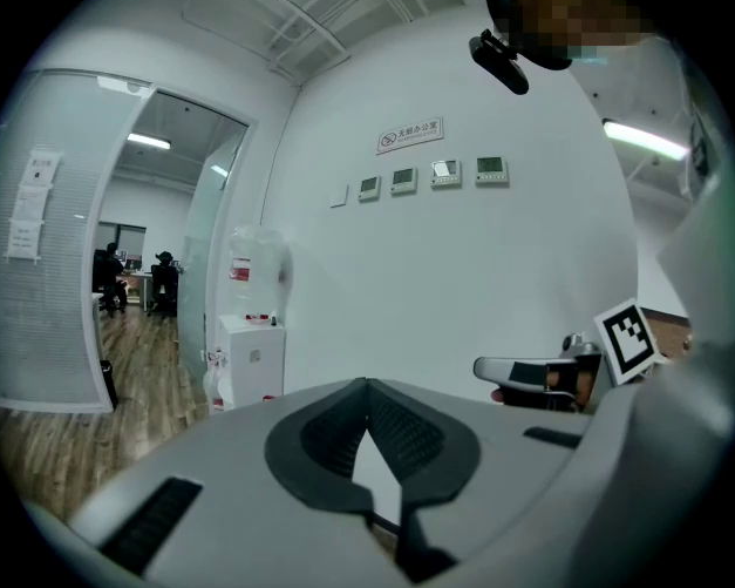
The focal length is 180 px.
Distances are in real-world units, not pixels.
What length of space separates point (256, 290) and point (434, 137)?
93.5cm

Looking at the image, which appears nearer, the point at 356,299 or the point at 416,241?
the point at 416,241

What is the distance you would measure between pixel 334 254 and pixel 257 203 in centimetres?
101.5

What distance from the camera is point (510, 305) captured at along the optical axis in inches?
14.08

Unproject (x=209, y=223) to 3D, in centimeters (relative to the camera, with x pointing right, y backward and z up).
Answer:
(-128.4, -108.9, 57.4)

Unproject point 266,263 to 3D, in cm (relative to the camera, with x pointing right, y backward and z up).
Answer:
(-47.0, -75.3, 14.3)

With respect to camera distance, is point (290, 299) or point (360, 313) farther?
point (290, 299)

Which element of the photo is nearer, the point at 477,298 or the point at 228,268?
the point at 477,298

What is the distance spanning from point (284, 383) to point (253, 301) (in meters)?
0.49

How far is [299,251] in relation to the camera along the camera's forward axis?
81.9 centimetres

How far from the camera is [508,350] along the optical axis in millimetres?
353

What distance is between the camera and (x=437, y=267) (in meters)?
0.46

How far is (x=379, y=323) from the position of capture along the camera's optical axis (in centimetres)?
55.8

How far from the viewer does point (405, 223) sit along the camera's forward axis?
0.52 meters

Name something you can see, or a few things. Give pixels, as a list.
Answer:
- white water dispenser (250, 350)

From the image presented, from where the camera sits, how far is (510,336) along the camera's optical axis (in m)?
0.35

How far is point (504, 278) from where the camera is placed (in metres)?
0.37

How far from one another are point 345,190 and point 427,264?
46.6 centimetres
